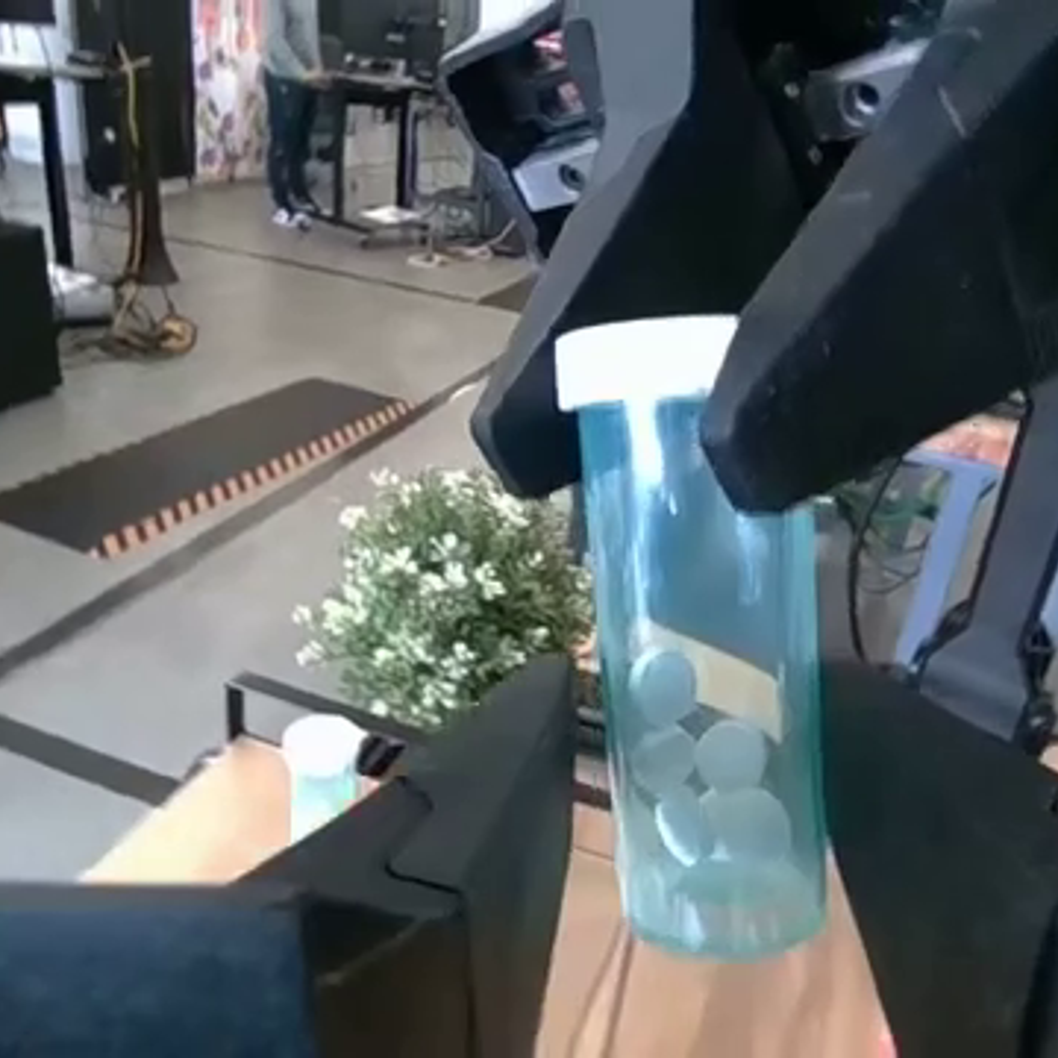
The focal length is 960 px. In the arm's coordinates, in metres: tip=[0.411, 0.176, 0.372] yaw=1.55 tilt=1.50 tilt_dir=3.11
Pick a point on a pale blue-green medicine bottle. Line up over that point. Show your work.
Pale blue-green medicine bottle: at (706, 706)
Going straight down, the gripper lands at: (714, 703)
Offset right in the picture ≈ -0.003 m
Offset up in the picture ≈ -0.008 m
Picture right, in the arm's axes = (cos(yaw), sin(yaw)) = (cos(1.55), sin(1.55)) = (0.021, 1.000)
Picture up, in the arm's axes = (-sin(yaw), cos(yaw)) = (-1.000, 0.021)
Move = offset right × picture right + offset up × picture up = -0.003 × (0.021, 1.000) + (-0.008) × (-1.000, 0.021) = (0.008, -0.003) m
Goal = tip + move = (0.411, 0.176) + (0.008, -0.003) = (0.419, 0.173) m
Distance to move = √(0.008² + (-0.003)²) = 0.009 m
Lined up to begin with (within 0.02 m)? 0.009 < 0.02, so yes
